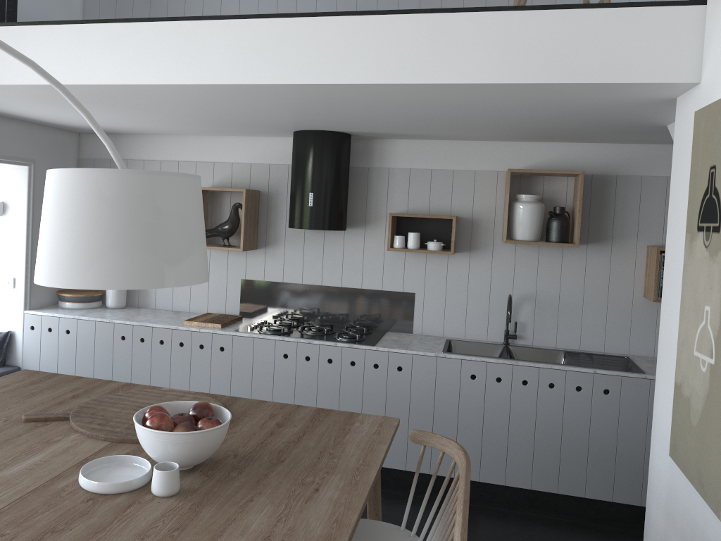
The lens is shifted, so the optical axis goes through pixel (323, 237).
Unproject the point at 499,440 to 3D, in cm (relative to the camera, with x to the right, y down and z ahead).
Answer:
(108, 125, 382)

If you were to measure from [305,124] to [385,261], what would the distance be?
1211 millimetres

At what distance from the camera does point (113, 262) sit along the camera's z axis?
1478 mm

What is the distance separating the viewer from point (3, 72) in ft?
10.1

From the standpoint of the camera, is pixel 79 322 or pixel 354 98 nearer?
pixel 354 98

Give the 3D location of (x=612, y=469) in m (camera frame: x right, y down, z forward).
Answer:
(1.70, 1.37, 3.66)

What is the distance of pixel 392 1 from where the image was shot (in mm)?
2663

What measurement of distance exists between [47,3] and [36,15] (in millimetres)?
85

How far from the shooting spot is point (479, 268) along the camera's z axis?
438cm

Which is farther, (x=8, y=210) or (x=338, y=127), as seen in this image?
(x=8, y=210)

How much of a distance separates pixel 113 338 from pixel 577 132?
3406 mm

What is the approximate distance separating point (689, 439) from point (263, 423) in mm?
1502

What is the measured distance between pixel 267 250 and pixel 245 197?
19.5 inches

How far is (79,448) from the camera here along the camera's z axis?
2.14 metres

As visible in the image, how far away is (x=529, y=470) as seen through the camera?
3.78 meters

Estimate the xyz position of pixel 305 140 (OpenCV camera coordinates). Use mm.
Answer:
(-134, -659, 4248)

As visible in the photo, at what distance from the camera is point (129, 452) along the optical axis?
2128mm

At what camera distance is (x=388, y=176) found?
4.52m

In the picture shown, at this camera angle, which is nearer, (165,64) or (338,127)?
(165,64)

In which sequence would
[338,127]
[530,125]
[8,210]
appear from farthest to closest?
[8,210] > [338,127] > [530,125]

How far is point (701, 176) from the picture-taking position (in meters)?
2.06

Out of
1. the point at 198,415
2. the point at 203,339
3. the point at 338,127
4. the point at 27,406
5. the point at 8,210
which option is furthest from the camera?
the point at 8,210

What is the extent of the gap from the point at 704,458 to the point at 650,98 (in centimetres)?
149
